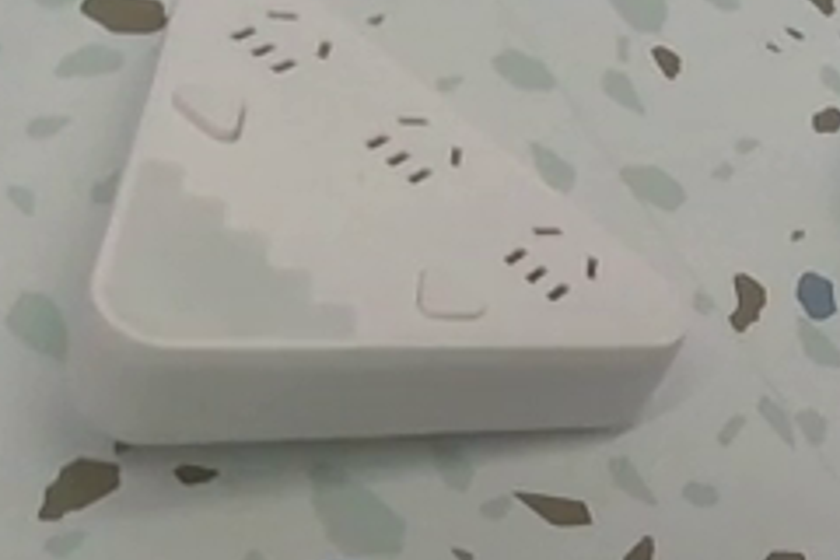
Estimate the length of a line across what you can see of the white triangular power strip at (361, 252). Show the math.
True size ~ 12.2 cm
Edge pixels: (125, 178), (672, 351)
Size in pixels = sqrt((672 - 125)**2 + (351 - 178)**2) = 574 px
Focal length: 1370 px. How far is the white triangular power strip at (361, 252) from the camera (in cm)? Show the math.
Depth = focal length * true size / size in pixels = 1370 * 12.2 / 574 = 29.1 cm
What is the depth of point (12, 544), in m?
0.276
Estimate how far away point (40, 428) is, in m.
0.290
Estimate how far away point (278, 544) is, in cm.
29.3
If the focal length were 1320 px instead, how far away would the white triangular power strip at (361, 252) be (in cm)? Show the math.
Depth = focal length * true size / size in pixels = 1320 * 12.2 / 574 = 28.1 cm
